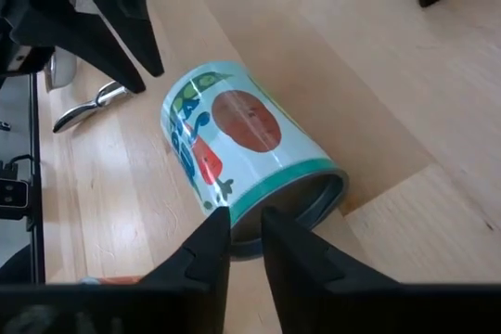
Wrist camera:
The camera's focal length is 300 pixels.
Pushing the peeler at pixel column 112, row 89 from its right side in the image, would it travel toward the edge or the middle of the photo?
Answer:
The edge
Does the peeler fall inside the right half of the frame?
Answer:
No
